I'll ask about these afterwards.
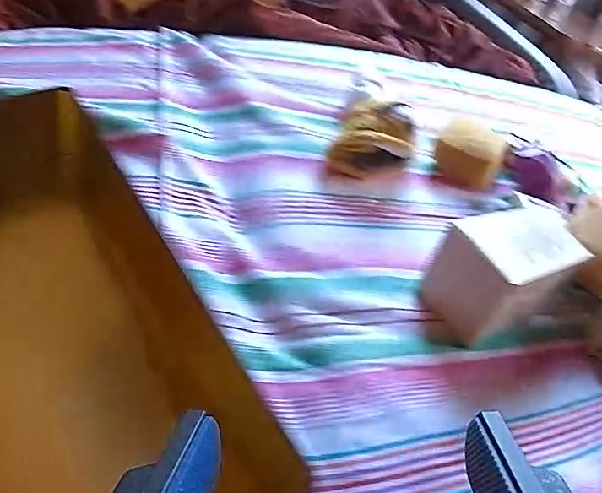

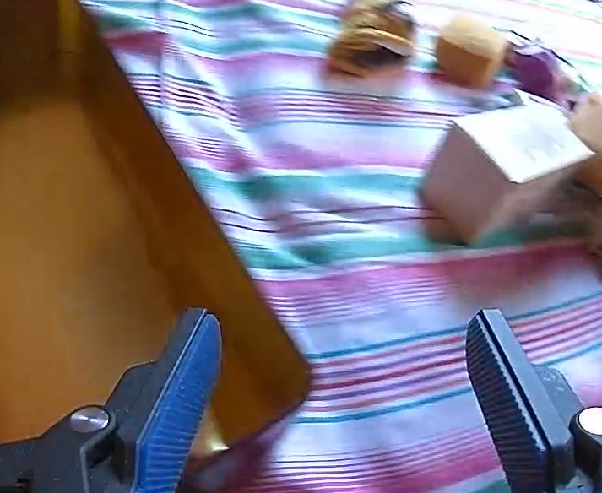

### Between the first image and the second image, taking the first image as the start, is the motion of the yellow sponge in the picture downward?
No

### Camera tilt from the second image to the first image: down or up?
Up

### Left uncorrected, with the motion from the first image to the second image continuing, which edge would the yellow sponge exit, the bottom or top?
Top

